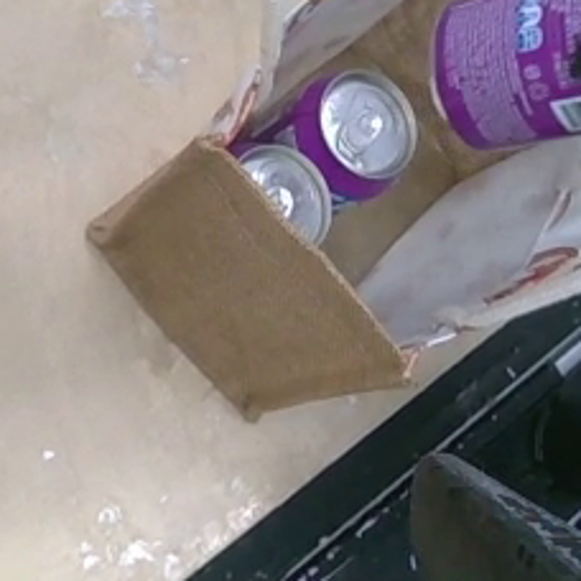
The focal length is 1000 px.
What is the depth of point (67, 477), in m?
0.513
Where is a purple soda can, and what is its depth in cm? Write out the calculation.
Pixel: (352, 123)
Endpoints: (304, 91), (394, 181)
Apparent span = √((394 − 304)² + (181 − 91)²) = 127 px
Actual span ≈ 6.1 cm
Distance from the camera = focal length × actual span / apparent span = 1000 × 6.1 / 127 = 48.0 cm
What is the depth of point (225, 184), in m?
0.411
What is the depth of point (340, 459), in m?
0.575
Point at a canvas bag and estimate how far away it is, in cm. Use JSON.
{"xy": [477, 238], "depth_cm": 53.5}
